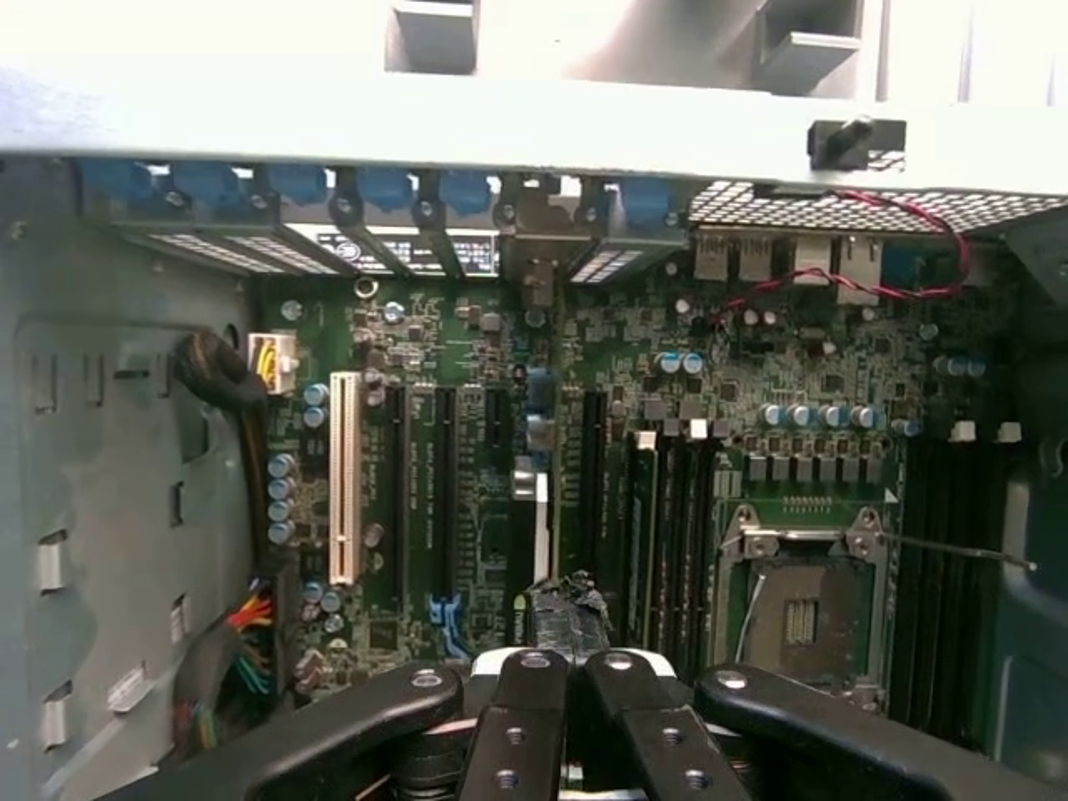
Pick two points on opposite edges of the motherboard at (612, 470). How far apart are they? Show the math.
Real size ≈ 27.3 cm
Edges: (269, 464), (908, 476)
Apparent size = √((908 − 269)² + (476 − 464)²) = 639 px
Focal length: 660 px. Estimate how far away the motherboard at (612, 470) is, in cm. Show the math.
Depth = focal length × real size / apparent size = 660 × 27.3 / 639 = 28.2 cm
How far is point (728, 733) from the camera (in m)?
0.094
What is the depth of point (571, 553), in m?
0.281
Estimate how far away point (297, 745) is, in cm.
8.2
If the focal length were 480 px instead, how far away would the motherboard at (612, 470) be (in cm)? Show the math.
Depth = focal length × real size / apparent size = 480 × 27.3 / 639 = 20.5 cm
